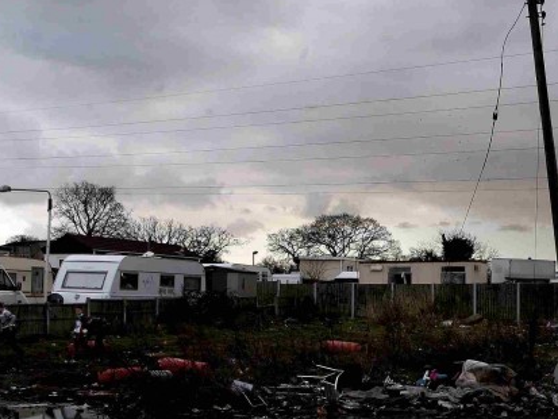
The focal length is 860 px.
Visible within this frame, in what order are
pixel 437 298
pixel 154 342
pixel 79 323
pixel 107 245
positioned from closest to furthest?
pixel 79 323
pixel 154 342
pixel 437 298
pixel 107 245

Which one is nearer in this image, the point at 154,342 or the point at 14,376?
the point at 14,376

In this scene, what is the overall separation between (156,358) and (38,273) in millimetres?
43850

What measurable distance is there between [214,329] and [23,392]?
51.2 feet

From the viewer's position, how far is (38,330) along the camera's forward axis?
23922 millimetres

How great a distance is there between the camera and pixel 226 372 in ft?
44.5

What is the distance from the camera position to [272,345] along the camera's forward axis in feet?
58.9

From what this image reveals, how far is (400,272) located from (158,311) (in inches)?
1250

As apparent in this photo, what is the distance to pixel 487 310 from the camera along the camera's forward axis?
37.5m

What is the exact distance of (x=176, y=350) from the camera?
829 inches

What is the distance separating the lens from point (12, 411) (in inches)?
459

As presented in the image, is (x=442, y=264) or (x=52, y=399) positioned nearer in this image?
(x=52, y=399)

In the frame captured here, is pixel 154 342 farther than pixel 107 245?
No

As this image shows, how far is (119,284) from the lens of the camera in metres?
30.1

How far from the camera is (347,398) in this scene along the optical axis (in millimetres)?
12894

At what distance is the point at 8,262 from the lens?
55721 millimetres

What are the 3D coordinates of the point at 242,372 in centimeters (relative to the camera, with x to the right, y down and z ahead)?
(-62, 278, 1459)

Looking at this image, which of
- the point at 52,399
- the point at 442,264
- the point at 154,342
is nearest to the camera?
the point at 52,399

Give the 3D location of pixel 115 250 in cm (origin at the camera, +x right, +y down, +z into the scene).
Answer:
(-1210, 308, 6405)

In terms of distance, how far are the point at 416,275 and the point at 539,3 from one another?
44708 millimetres

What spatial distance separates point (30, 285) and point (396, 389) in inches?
1972

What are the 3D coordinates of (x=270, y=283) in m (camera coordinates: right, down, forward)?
(-0.41, 3.73, 43.39)

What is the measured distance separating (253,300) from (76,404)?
23.1 metres
